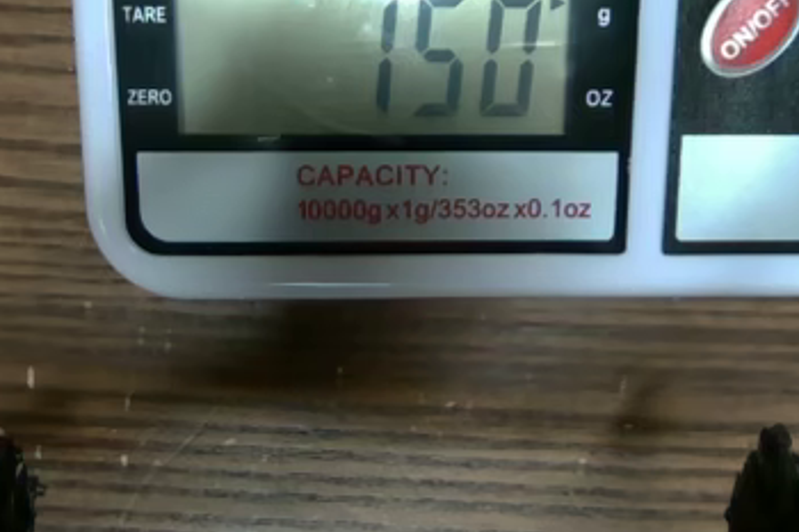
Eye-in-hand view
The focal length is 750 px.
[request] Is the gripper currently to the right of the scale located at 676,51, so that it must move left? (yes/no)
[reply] no
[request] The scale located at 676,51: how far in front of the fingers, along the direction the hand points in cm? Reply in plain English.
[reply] 2.8 centimetres from the fingertips.
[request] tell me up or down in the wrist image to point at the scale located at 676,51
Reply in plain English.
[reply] Nudge it up.
